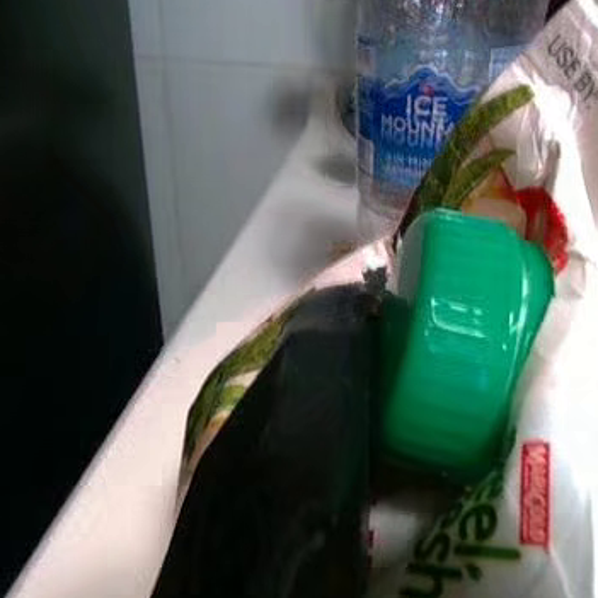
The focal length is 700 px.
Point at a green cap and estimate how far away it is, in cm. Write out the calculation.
Position in the image: (465, 312)
Edges: (417, 465), (491, 220)
Span in pixels = sqrt((491 - 417)**2 + (465 - 220)**2) = 256 px
Actual span ~ 2.6 cm
Depth = focal length * actual span / span in pixels = 700 * 2.6 / 256 = 7.1 cm
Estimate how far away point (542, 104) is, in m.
0.084
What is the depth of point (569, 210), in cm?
7.6
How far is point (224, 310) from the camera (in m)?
0.340
